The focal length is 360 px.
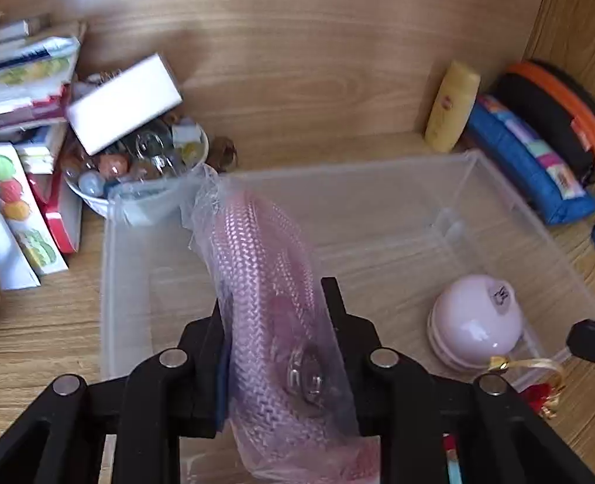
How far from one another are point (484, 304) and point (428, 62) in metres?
0.27

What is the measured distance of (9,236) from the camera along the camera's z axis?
169mm

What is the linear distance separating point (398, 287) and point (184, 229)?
16.1 centimetres

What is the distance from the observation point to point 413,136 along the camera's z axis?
39.9 cm

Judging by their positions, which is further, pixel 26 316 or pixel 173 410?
pixel 26 316

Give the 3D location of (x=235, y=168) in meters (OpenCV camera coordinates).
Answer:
(-0.057, -0.066, 0.320)

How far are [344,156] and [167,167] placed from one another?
0.19 metres

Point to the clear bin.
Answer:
[398,184]

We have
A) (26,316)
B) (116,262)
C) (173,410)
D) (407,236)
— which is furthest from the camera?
(407,236)

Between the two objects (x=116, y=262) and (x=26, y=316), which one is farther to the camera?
(x=26, y=316)

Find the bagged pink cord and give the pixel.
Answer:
(275, 289)

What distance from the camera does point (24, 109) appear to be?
13.3cm

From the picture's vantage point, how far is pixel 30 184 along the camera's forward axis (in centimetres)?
16.3

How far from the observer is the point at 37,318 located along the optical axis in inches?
7.55

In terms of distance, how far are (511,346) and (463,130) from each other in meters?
0.27

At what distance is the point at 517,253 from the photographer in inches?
8.81

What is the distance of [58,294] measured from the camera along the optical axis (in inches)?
8.15

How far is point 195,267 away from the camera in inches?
9.52

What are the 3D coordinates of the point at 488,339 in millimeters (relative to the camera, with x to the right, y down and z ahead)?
(114, 61, 189)
